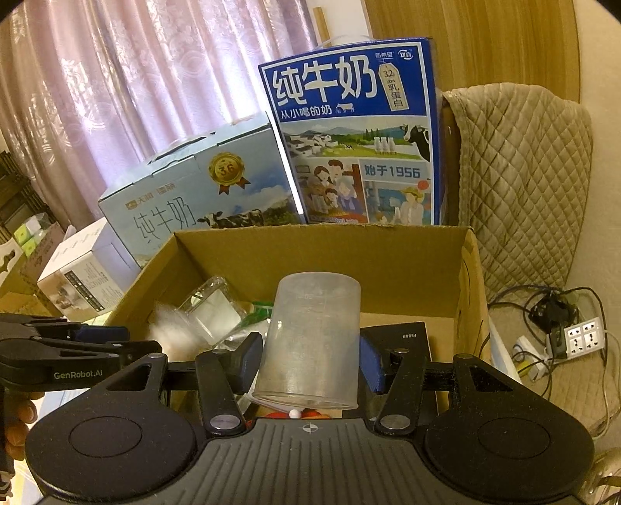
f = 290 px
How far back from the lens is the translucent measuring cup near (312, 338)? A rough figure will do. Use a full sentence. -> Seen from the camera, the translucent measuring cup near (312, 338) lies at a depth of 5 inches.
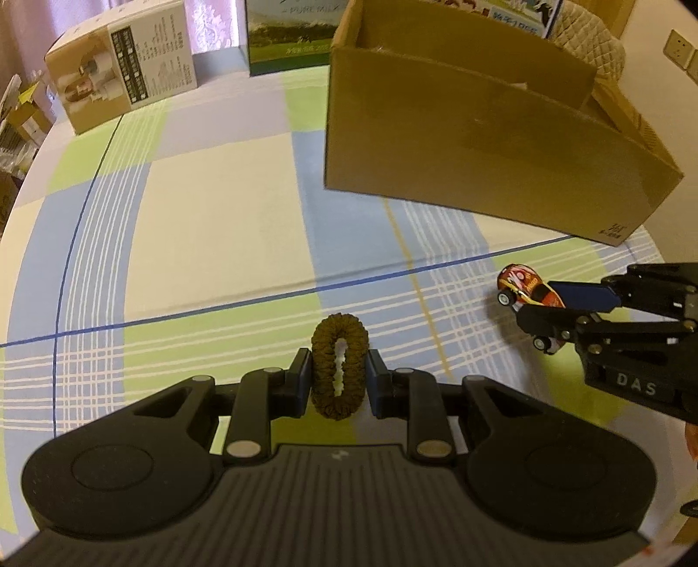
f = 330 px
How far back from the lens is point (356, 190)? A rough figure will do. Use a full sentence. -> Seen from the camera, point (356, 190) lies at a depth of 11 inches.
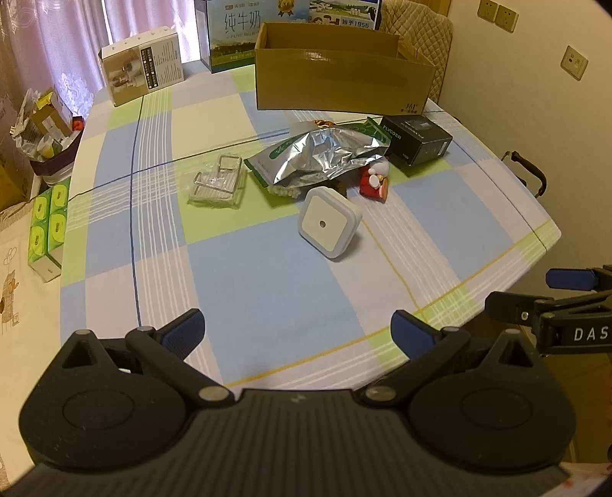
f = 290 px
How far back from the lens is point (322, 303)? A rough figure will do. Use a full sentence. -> Seen from the camera, point (322, 303) lies at a depth of 12 inches.
